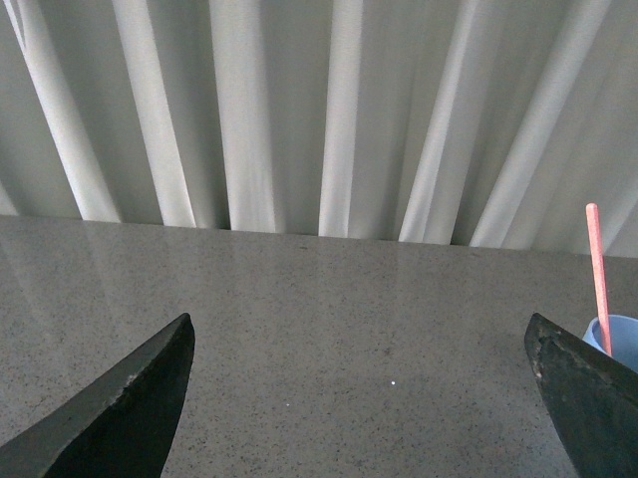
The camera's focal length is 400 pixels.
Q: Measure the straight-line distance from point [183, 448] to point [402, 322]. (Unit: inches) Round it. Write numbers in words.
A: eleven inches
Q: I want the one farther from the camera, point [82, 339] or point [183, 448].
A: point [82, 339]
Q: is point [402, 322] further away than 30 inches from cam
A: no
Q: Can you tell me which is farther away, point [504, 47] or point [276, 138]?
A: point [276, 138]
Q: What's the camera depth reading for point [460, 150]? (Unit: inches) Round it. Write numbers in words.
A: twenty-two inches
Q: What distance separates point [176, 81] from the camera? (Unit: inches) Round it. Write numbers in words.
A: twenty-two inches
